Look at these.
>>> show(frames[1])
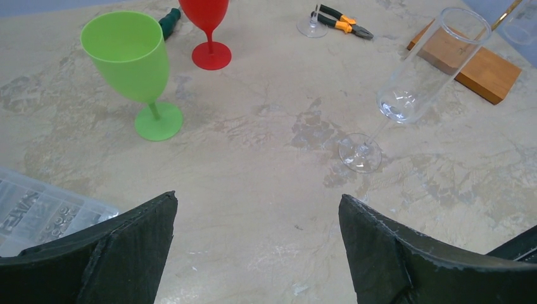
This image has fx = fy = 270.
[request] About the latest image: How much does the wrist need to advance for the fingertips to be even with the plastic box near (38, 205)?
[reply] About 9.0cm, forward only.
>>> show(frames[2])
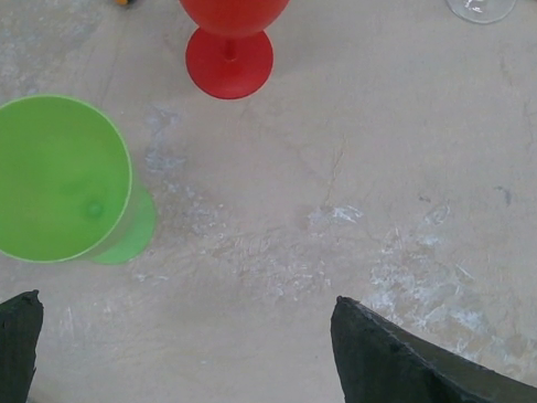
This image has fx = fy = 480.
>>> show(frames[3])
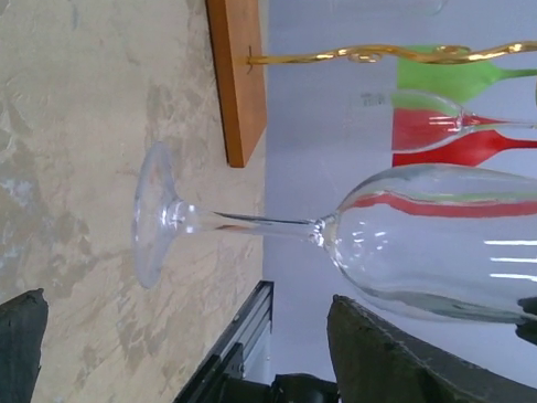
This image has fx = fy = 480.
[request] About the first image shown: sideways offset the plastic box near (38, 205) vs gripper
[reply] 27.4cm to the left, approximately.
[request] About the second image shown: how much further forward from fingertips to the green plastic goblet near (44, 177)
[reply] About 13.5cm along the axis.
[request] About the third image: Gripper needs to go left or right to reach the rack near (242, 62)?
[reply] I'd say right.
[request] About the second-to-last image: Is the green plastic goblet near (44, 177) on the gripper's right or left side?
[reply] That's left.
